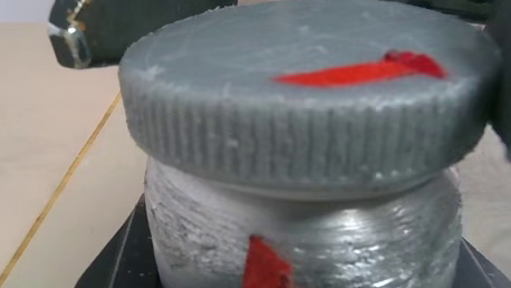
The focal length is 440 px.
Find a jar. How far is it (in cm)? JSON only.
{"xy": [358, 256], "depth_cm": 5.3}
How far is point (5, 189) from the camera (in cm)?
33.5
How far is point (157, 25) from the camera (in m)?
0.065
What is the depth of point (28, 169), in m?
0.356
